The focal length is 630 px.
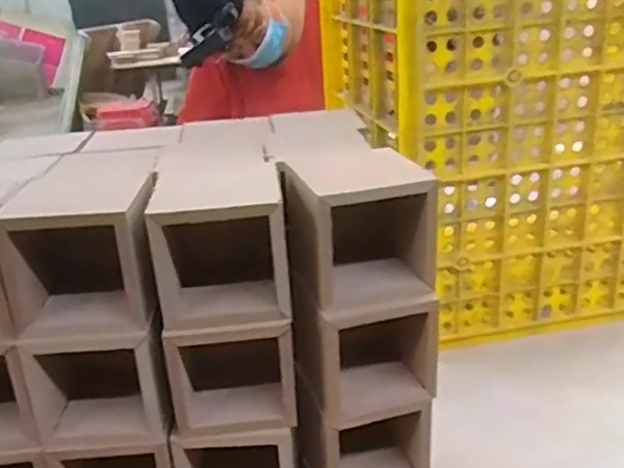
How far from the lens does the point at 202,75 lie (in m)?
1.27

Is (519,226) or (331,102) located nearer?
(519,226)

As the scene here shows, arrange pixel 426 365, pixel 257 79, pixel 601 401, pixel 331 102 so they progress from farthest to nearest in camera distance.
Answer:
pixel 257 79 > pixel 331 102 > pixel 601 401 > pixel 426 365

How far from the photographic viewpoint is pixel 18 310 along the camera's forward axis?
0.29m

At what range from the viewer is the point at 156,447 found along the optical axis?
0.32 metres

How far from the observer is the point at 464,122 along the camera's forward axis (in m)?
0.61

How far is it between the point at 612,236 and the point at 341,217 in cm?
43.6

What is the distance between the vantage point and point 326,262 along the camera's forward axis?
0.988ft

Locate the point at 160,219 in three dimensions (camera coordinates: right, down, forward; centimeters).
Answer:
(-6.8, -0.6, 28.1)

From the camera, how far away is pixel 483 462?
0.52 m

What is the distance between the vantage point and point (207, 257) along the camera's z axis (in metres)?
0.34

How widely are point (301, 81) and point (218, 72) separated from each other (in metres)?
0.17

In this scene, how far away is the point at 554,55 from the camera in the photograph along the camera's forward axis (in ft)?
1.97

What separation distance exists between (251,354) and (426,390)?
0.10 meters

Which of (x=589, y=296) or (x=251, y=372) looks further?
(x=589, y=296)

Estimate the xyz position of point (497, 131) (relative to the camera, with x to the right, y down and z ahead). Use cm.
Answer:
(18.2, -10.0, 61.9)

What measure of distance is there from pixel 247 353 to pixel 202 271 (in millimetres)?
54

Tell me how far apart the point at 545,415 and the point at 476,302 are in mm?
144

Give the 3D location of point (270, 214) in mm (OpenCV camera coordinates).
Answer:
(-19, -9, 284)

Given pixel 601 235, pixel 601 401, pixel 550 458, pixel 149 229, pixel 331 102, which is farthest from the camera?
pixel 331 102

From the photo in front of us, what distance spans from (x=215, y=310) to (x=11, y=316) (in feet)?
0.31

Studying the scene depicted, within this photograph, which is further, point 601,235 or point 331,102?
point 331,102

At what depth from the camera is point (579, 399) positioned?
613 mm
